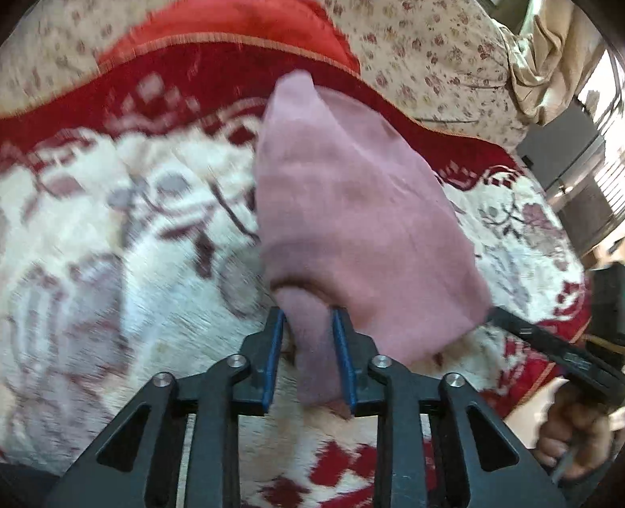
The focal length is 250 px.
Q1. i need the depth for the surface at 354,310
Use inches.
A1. About 5.3 in

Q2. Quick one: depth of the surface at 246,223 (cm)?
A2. About 17.3 cm

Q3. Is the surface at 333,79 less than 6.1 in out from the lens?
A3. No

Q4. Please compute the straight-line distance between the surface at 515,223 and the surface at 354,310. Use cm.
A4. About 48.4 cm

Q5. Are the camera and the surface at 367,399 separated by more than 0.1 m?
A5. No

